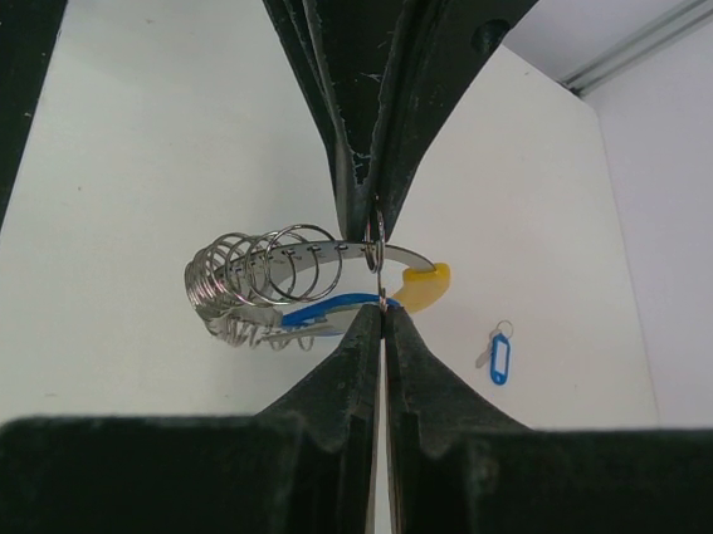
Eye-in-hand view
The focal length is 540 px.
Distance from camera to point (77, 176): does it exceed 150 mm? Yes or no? yes
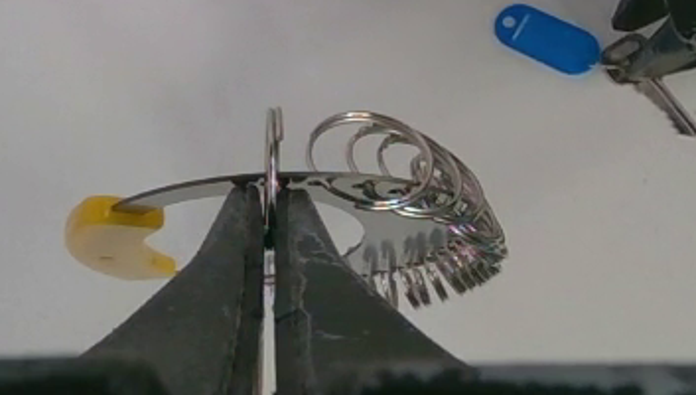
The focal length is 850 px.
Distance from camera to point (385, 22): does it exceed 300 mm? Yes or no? yes
